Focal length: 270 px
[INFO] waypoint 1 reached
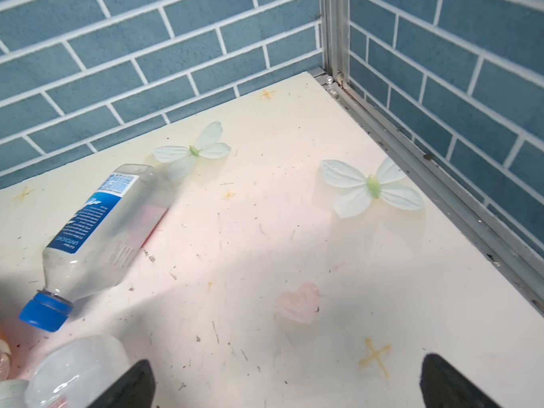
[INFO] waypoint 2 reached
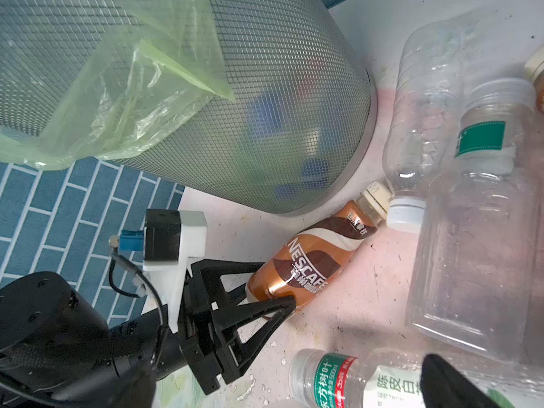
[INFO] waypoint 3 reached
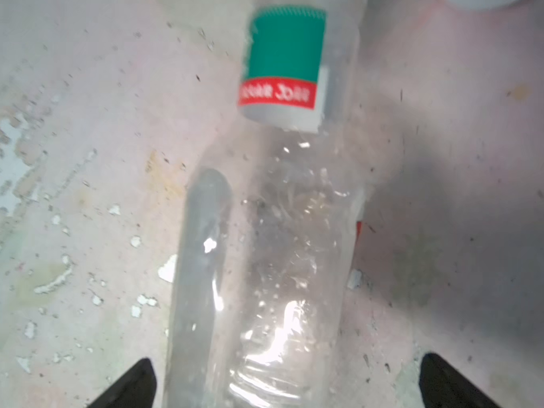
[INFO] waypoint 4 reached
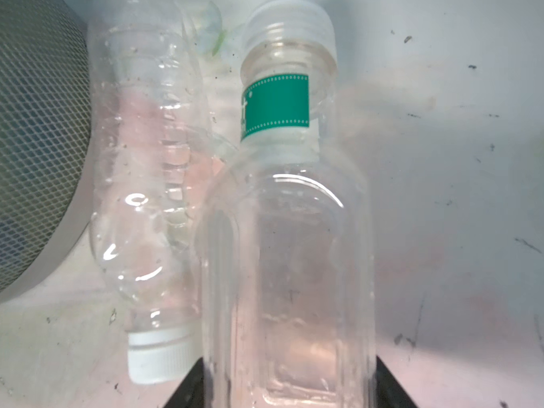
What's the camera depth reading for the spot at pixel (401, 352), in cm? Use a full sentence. The estimated depth of the spot at pixel (401, 352) from the camera is 12.2 cm.
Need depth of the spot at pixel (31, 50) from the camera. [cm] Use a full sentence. The depth at the spot at pixel (31, 50) is 13.0 cm.
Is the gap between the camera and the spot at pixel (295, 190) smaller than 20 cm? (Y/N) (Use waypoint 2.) N.
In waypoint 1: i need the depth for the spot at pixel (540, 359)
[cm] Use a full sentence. The estimated depth of the spot at pixel (540, 359) from the camera is 16.7 cm.
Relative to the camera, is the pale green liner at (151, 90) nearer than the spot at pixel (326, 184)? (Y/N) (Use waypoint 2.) Y.
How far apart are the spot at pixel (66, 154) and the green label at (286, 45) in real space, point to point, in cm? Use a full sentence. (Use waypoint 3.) From the spot at pixel (66, 154) to the green label at (286, 45) it is 17.1 cm.
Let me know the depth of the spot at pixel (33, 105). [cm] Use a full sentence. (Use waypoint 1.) The camera is separated from the spot at pixel (33, 105) by 39.8 cm.
